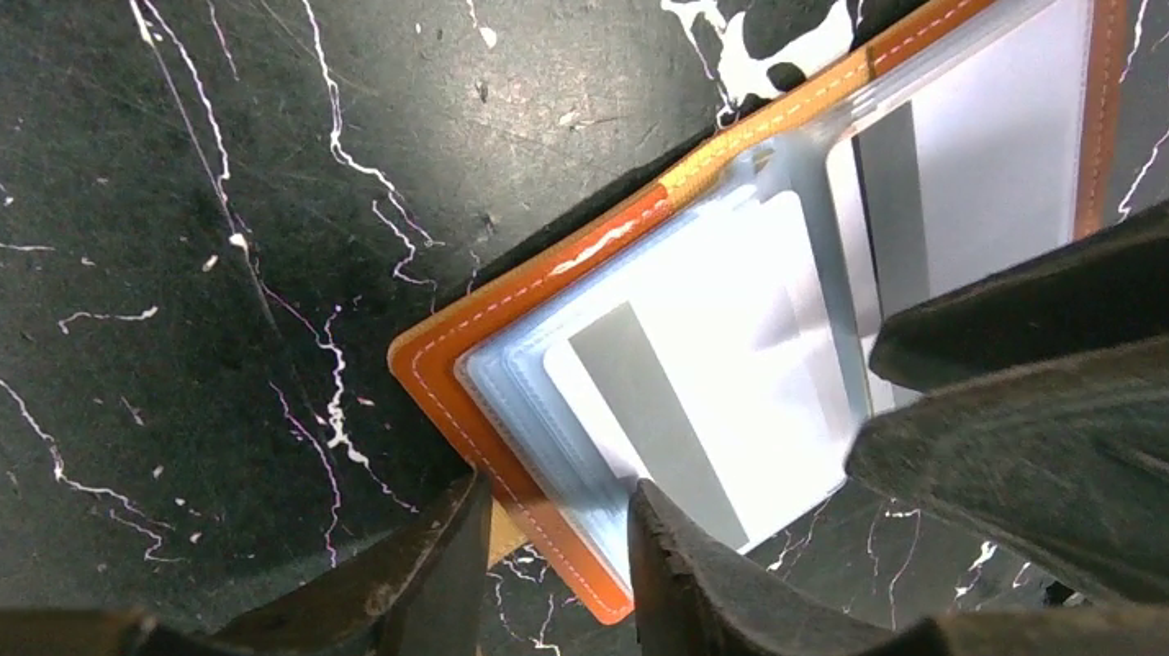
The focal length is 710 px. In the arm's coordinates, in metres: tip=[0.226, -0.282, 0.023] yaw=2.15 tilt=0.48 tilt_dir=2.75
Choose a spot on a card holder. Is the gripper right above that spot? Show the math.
Card holder: at (940, 40)
Where the gripper would land: (552, 483)
Gap right in the image: about 0.078 m
Gap up in the image: about 0.081 m
Image right, in the arm's axes = (cos(yaw), sin(yaw)) = (cos(2.15), sin(2.15)) = (-0.547, 0.837)
Image up, in the arm's axes = (-sin(yaw), cos(yaw)) = (-0.837, -0.547)
Move = gap right * image right + gap up * image up = 0.078 * (-0.547, 0.837) + 0.081 * (-0.837, -0.547) = (-0.110, 0.021) m
New position = tip + move = (0.226, -0.282) + (-0.110, 0.021) = (0.116, -0.261) m
Length of the move = sqrt((-0.110)^2 + 0.021^2) = 0.112 m
Lined up (within 0.02 m)? 0.112 >= 0.02, so no
